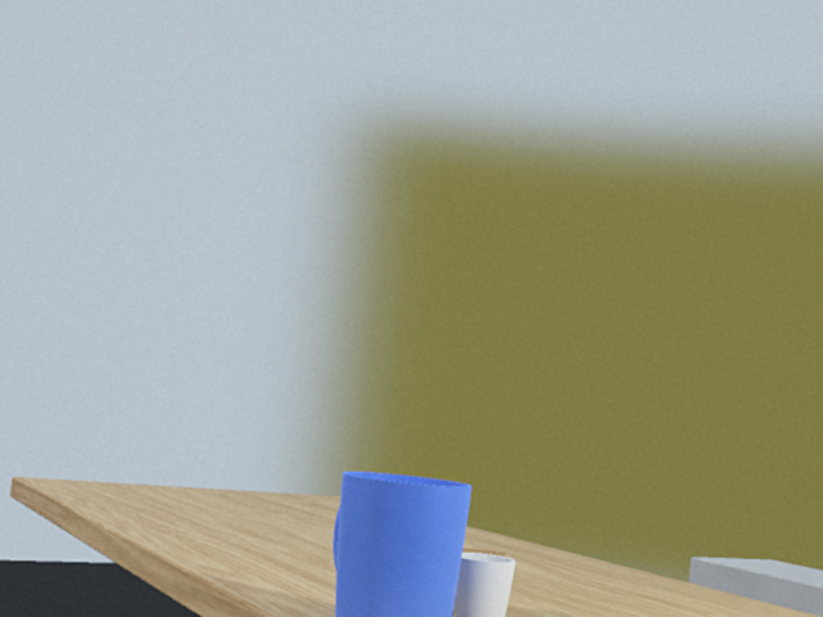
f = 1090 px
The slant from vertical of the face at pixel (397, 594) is 4°.
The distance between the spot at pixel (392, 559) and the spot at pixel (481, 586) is 4.2 inches.
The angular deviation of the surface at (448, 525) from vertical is 3°.
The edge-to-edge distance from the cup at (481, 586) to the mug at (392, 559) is 0.9 inches.
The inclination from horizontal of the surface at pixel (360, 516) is 88°.
